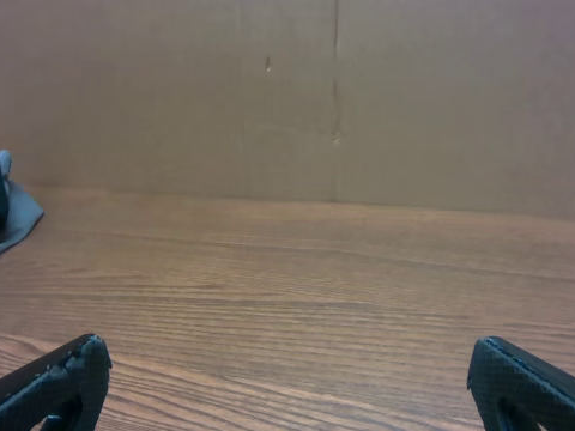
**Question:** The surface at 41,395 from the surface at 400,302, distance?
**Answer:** 376 mm.

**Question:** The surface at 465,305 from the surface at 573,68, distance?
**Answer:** 341 mm.

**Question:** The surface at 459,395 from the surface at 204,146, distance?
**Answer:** 520 mm.

